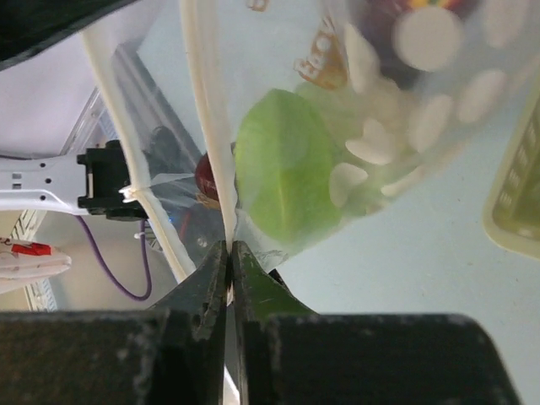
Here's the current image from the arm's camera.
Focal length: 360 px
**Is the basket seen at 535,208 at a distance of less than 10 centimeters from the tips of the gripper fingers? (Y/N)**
N

